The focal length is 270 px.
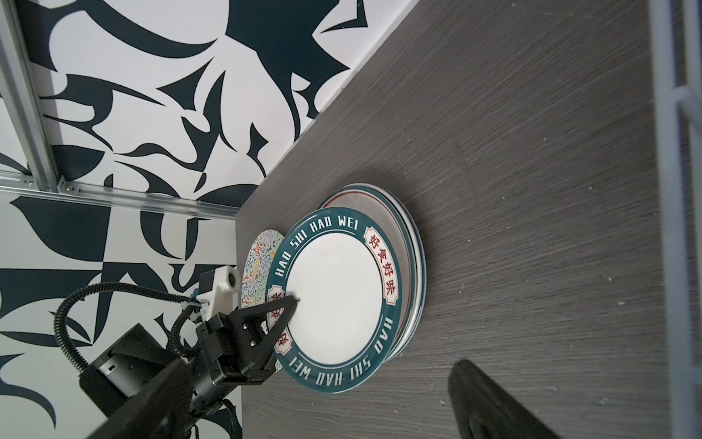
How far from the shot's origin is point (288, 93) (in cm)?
46.5

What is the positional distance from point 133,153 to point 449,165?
595 mm

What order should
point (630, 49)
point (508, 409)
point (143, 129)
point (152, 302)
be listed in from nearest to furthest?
point (508, 409)
point (630, 49)
point (143, 129)
point (152, 302)

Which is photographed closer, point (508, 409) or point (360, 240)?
point (508, 409)

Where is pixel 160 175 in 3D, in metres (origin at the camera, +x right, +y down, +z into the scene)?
(-0.443, -0.097, 0.587)

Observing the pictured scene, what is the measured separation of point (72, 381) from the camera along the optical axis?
18.29 inches

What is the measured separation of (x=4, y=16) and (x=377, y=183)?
1.483 ft

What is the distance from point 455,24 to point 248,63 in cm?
29.0

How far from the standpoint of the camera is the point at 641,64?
19.7 cm

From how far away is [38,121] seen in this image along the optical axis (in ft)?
1.229

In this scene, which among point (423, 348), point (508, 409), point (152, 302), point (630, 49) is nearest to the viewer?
point (508, 409)

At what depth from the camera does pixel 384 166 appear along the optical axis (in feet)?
1.154

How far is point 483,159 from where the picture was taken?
0.263 meters

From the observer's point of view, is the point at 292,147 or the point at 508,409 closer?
the point at 508,409

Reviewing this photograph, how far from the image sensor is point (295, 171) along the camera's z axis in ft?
1.714

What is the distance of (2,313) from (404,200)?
729 mm

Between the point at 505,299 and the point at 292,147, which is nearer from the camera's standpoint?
the point at 505,299

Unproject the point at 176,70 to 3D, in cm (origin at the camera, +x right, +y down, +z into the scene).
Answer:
(-26.7, -21.4, 38.7)

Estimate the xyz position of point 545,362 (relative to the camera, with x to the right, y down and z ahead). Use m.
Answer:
(0.140, 0.097, 0.215)

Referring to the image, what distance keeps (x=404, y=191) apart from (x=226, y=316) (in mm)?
252

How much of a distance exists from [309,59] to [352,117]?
0.114 meters

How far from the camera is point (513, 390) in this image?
0.227 metres

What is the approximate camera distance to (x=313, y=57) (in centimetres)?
41.6
